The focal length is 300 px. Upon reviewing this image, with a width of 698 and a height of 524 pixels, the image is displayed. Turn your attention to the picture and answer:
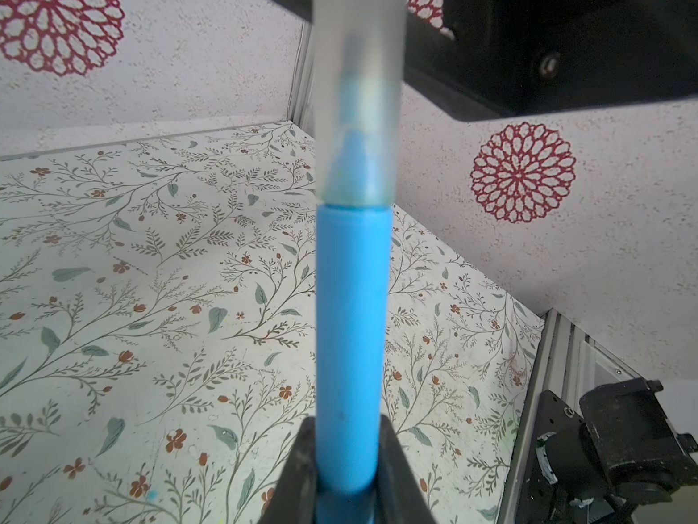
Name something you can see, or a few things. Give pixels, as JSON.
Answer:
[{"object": "blue pen", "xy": [350, 320]}, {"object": "clear pen cap", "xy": [358, 112]}]

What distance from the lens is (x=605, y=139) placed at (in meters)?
0.463

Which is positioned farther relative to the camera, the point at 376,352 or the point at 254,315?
the point at 254,315

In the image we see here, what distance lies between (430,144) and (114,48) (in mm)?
561

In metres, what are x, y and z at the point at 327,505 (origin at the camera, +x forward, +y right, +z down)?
(0.060, -0.004, 0.046)

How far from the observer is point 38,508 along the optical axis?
0.215 metres

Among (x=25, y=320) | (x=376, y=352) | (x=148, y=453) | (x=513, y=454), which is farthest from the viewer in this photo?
(x=513, y=454)

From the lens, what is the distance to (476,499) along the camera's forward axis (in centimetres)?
32.2

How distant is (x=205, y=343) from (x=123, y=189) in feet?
0.872

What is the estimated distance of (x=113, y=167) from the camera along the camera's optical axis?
1.478 feet

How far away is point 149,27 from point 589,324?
90.1cm

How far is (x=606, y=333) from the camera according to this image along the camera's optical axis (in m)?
0.560

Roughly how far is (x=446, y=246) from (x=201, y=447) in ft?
1.708

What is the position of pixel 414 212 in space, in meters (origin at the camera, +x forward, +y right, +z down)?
(0.707, 0.153, -0.110)

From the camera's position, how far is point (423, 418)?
0.360 meters

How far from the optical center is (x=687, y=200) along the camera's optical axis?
0.433 meters

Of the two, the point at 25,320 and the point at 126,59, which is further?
the point at 126,59

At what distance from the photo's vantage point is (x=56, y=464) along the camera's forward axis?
232mm
